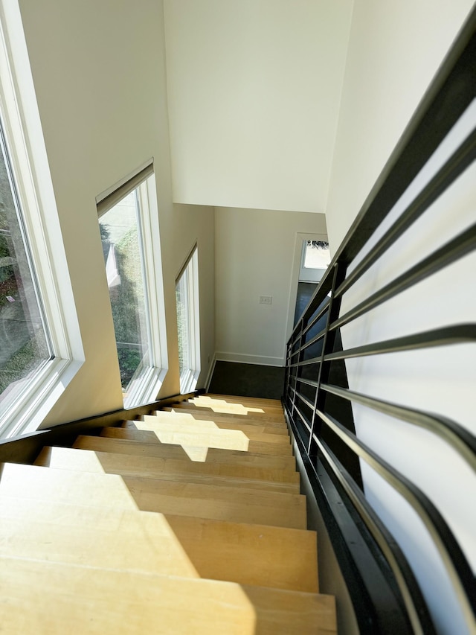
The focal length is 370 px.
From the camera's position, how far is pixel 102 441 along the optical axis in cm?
189

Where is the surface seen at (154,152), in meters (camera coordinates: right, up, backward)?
(-0.58, 1.14, -2.58)

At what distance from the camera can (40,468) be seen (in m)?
1.35

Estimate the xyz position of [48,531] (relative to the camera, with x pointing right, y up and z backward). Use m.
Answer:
(-0.51, -0.58, -1.00)

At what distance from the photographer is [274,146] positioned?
2.97m

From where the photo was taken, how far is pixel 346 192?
2.26 m

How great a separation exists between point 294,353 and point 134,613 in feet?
6.37

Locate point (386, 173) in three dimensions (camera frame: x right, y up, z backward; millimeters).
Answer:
(285, 277, -714)

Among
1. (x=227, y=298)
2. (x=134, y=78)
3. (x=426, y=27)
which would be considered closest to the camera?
(x=426, y=27)

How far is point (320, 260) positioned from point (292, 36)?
538cm

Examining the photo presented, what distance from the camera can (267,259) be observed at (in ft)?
17.4

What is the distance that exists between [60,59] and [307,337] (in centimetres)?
537

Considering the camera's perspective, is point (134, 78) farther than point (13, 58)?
Yes

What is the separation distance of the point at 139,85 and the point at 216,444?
2119 millimetres

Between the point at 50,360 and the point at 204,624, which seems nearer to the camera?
the point at 204,624

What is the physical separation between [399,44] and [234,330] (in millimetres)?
4711

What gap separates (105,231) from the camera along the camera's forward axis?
2049 millimetres

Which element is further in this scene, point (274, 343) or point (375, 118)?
point (274, 343)

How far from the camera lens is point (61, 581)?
2.62 feet

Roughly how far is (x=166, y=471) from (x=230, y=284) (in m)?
4.15

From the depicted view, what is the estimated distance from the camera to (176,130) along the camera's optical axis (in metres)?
2.97

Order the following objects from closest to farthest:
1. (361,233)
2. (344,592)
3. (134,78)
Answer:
1. (344,592)
2. (361,233)
3. (134,78)

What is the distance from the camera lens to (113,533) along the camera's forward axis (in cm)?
98
